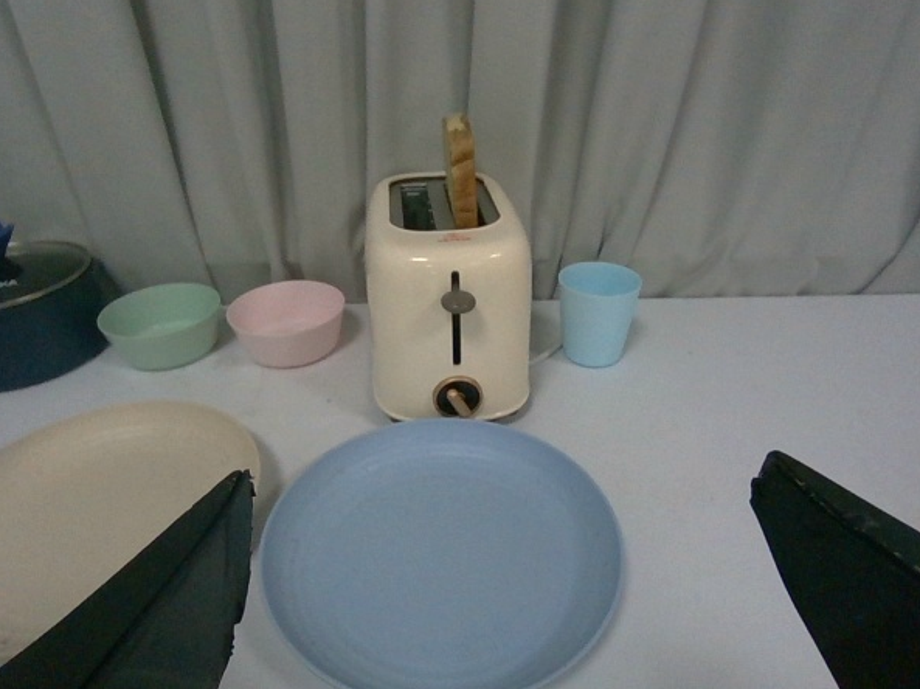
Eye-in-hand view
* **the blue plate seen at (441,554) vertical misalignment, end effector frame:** 26 centimeters down
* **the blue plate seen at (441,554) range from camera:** 41 centimeters
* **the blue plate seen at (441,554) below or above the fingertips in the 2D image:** below
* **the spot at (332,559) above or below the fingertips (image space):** below
